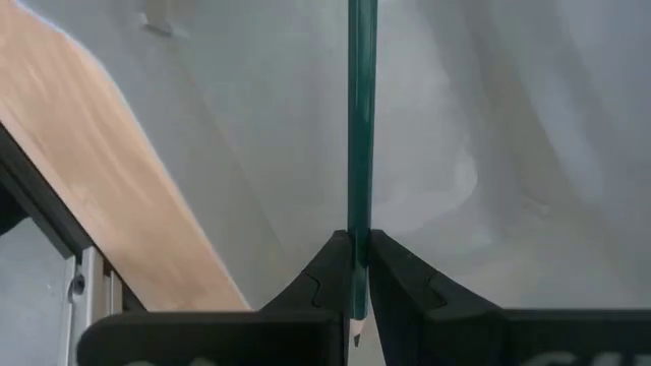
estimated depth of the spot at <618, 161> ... 158 mm
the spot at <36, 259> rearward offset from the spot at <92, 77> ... 28 mm
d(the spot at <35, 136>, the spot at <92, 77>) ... 45 mm
